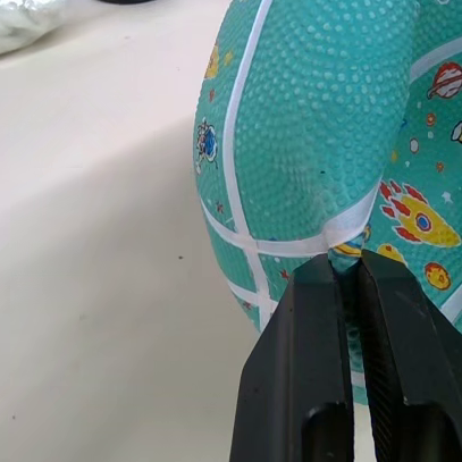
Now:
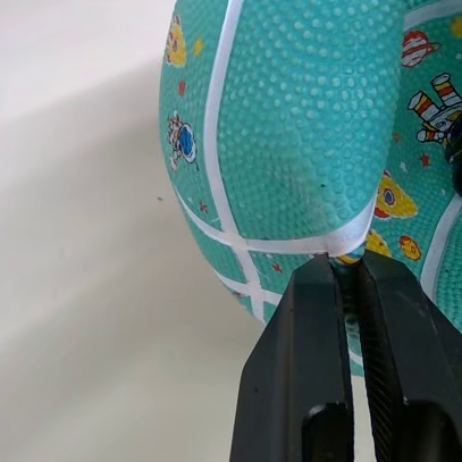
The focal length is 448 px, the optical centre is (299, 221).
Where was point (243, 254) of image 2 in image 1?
moved
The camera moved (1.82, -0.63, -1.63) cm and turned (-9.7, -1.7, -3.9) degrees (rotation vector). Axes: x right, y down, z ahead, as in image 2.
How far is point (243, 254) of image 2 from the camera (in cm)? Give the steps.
Match in image 1: it moved, so can't triangulate
Estimated depth ≈ 11.2 cm
